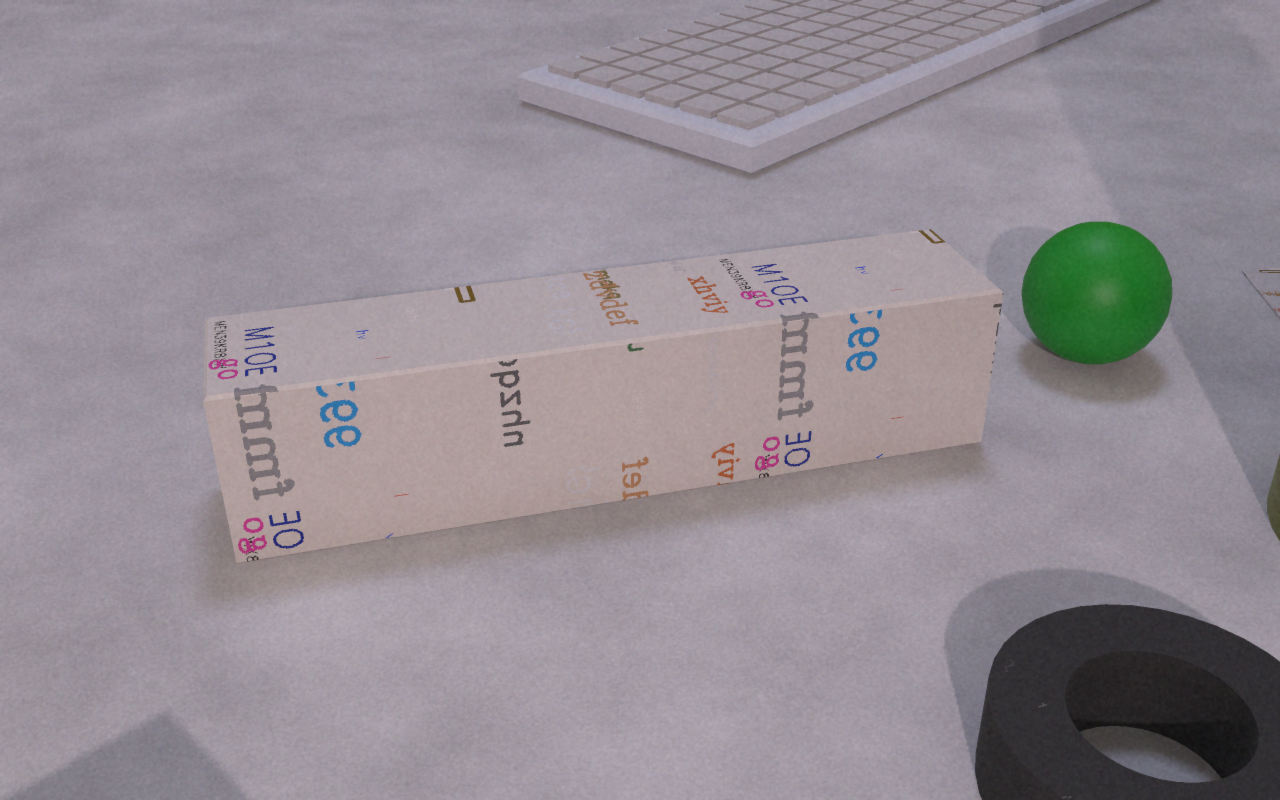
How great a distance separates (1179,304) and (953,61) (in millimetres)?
214

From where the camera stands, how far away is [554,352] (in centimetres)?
29.3

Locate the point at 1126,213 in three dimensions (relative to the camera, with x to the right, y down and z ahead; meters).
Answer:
(0.172, -0.066, 0.468)

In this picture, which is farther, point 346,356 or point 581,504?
point 581,504

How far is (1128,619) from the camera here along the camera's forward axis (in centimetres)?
25.2

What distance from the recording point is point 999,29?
619mm

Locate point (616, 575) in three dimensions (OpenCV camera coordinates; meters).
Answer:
(-0.005, 0.039, 0.295)

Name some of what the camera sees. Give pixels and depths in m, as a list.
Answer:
- box [591, 388]: 0.300 m

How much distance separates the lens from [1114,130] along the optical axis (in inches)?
21.32

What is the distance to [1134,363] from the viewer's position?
37.5 cm

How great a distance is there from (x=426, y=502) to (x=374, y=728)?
63 millimetres

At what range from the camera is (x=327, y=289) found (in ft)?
1.379

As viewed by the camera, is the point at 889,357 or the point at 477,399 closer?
the point at 477,399

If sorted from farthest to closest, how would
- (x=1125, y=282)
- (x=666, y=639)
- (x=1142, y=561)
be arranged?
(x=1125, y=282)
(x=1142, y=561)
(x=666, y=639)

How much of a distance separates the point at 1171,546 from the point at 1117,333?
0.238ft

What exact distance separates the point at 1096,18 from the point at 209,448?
51.7 centimetres

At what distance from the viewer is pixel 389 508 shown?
0.302 m

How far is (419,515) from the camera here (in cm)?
30.5
